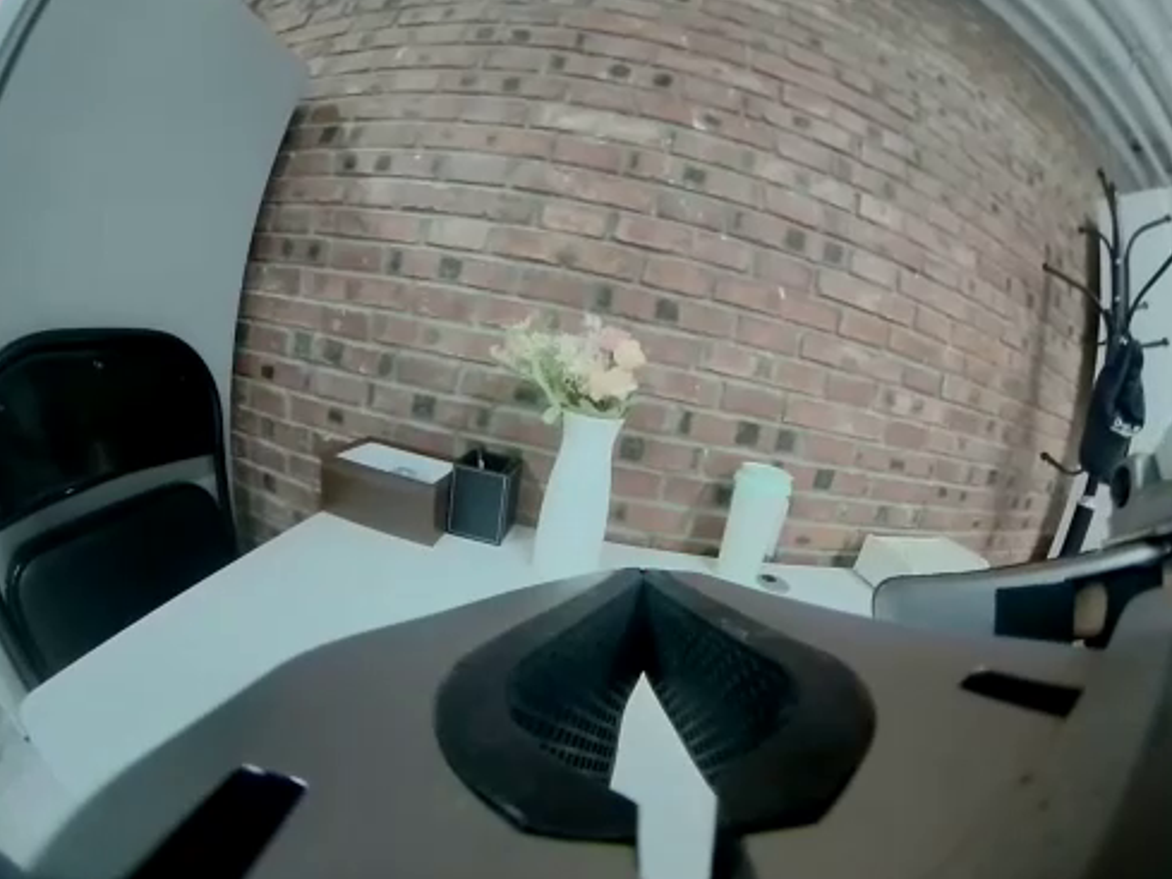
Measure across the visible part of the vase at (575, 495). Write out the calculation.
True size ~ 8.4 cm
Opposite edges: (544, 490), (607, 502)
Size in the image = sqrt((607 - 544)**2 + (502 - 490)**2) = 64 px
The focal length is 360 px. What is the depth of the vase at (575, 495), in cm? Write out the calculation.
Distance = focal length * true size / size in the image = 360 * 8.4 / 64 = 47.2 cm
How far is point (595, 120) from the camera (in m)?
0.52
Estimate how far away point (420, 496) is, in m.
0.44
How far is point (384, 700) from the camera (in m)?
0.04
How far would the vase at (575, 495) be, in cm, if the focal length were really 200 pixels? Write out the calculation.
Distance = focal length * true size / size in the image = 200 * 8.4 / 64 = 26.2 cm
